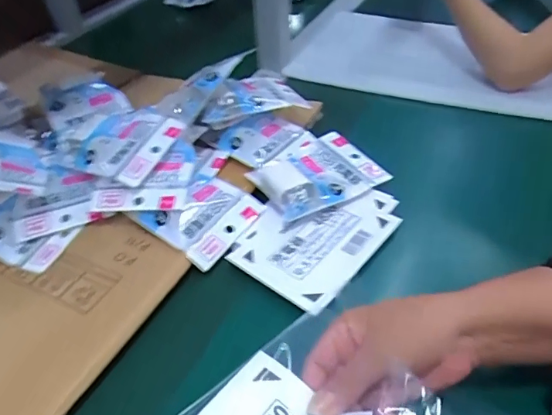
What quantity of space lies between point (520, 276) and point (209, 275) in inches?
10.09

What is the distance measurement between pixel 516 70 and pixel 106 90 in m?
0.57

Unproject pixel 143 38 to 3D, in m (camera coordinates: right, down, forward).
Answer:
(-0.300, -0.382, 1.072)

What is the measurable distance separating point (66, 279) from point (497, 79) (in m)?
0.64

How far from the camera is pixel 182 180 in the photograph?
18.69 inches

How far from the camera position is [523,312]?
1.040ft

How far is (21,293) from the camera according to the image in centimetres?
42.7

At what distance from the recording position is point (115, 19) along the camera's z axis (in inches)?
41.30

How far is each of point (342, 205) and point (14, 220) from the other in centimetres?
33.5

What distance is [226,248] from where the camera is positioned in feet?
1.50

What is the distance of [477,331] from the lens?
12.42 inches

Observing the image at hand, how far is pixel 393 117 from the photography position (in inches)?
25.72

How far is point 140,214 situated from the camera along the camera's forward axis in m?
0.47

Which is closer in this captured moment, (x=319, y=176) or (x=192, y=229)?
(x=192, y=229)

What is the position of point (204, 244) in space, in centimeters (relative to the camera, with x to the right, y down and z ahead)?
(-6.8, 3.5, 45.2)

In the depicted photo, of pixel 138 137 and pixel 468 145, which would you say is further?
pixel 468 145

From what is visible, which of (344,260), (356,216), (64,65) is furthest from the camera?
(64,65)

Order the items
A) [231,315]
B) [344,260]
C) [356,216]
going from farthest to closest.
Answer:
[356,216]
[344,260]
[231,315]

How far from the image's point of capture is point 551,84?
63.2cm

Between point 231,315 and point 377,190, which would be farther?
point 377,190

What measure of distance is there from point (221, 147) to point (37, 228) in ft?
0.70

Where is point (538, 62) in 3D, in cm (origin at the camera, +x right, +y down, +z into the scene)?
(36.9, -20.4, 66.5)

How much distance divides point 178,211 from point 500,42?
1.571ft
